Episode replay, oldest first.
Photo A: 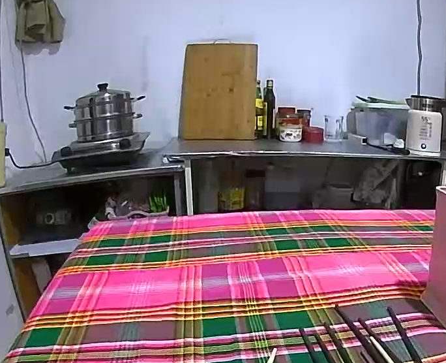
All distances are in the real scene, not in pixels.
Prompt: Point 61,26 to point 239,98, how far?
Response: about 3.0 feet

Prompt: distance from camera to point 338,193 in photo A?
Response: about 5.8 feet

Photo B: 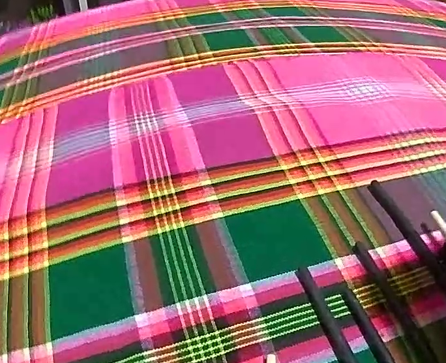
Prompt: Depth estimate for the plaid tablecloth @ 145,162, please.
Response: about 0.7 feet

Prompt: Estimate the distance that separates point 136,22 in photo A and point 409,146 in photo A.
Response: about 4.3 feet

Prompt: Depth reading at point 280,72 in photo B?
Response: about 0.9 feet

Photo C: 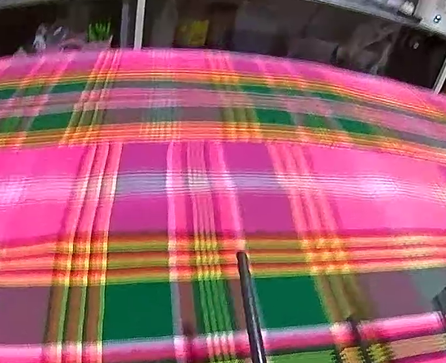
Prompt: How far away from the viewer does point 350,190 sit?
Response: about 1.0 feet

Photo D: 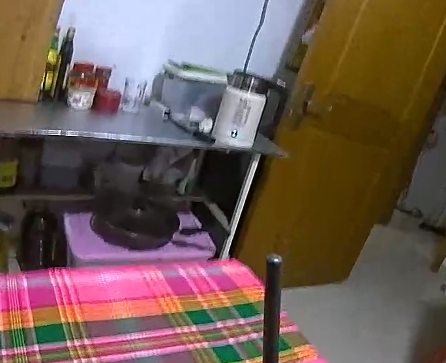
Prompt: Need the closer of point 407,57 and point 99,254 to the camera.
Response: point 99,254

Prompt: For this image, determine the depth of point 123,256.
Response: about 4.2 feet

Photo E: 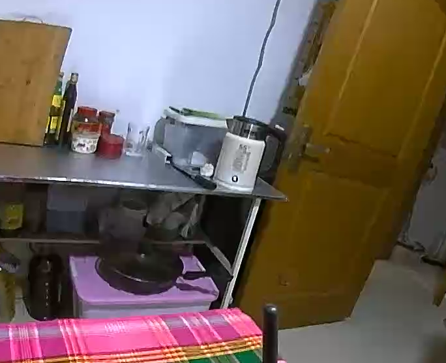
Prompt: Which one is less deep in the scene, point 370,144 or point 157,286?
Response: point 157,286

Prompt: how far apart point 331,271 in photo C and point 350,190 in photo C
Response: about 0.3 feet

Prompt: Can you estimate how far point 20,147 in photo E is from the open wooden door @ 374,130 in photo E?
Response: about 4.7 feet

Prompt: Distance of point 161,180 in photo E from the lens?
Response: about 4.2 feet

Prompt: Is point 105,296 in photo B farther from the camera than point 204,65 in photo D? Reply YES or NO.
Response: NO

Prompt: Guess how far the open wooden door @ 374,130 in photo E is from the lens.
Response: about 5.5 feet

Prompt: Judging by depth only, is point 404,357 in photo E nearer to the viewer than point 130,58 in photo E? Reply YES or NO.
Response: NO

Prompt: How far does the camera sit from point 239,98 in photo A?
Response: about 5.7 feet

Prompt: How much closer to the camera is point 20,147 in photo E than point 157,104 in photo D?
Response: 0.9 feet

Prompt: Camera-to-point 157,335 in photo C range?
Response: about 0.6 feet

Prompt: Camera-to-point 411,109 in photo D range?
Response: about 5.9 feet

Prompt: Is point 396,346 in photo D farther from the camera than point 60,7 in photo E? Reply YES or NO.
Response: YES

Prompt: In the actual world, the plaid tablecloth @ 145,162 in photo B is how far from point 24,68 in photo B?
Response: about 0.7 feet

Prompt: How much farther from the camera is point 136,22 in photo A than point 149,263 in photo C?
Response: 5.0 feet

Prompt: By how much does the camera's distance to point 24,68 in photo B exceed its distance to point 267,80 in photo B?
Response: about 0.2 feet

